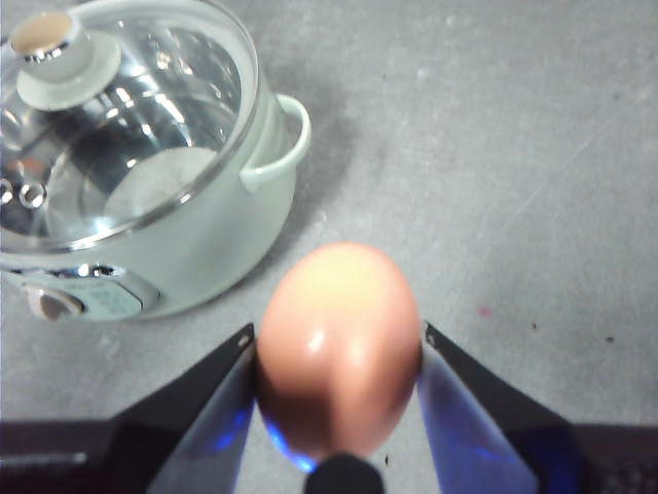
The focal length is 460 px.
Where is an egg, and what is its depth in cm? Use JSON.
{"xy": [339, 342], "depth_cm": 10.0}
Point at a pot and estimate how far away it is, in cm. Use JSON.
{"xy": [149, 156], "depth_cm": 43.9}
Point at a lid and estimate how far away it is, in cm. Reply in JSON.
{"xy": [129, 98], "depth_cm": 40.8}
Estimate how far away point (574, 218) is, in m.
0.393
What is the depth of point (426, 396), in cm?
11.5
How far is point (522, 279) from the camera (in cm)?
37.3
